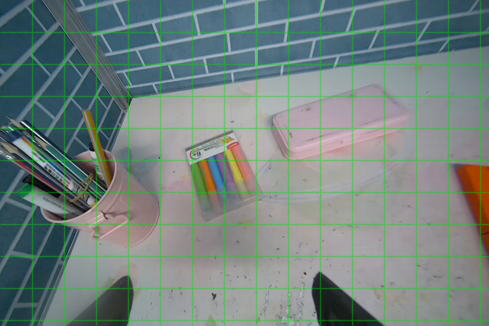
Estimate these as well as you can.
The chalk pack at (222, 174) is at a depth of 31 centimeters.
